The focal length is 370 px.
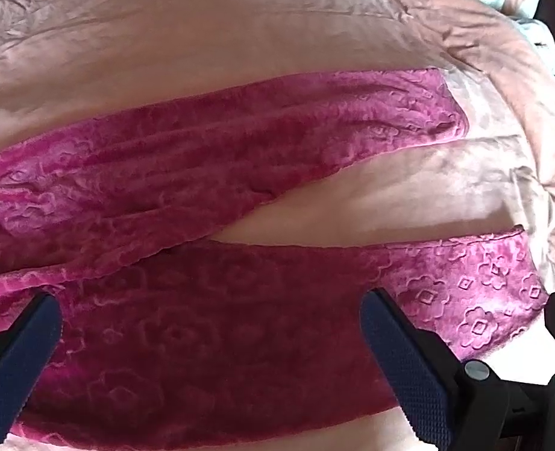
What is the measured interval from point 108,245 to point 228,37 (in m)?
0.557

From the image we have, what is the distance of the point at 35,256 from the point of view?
0.421m

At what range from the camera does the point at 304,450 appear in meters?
0.384

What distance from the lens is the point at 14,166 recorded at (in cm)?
45.0

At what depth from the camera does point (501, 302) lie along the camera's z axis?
0.512 meters

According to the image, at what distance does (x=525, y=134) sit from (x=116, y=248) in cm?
88.5

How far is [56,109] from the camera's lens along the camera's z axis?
20.90 inches

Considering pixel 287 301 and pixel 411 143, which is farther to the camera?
pixel 411 143

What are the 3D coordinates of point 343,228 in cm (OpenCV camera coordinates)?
(9.4, 0.5, 52.0)

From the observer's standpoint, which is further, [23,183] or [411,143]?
[411,143]

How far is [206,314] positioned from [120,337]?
0.353 feet

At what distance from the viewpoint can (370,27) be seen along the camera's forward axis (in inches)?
35.55

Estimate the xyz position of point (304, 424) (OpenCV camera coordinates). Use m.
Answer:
(0.040, 0.233, 0.392)

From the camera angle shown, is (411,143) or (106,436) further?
(411,143)

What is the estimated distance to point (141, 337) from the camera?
1.329ft

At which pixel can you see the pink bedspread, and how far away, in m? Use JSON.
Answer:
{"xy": [155, 31], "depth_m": 0.735}

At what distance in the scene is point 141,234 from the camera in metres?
0.451

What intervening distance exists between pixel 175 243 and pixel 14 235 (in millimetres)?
242
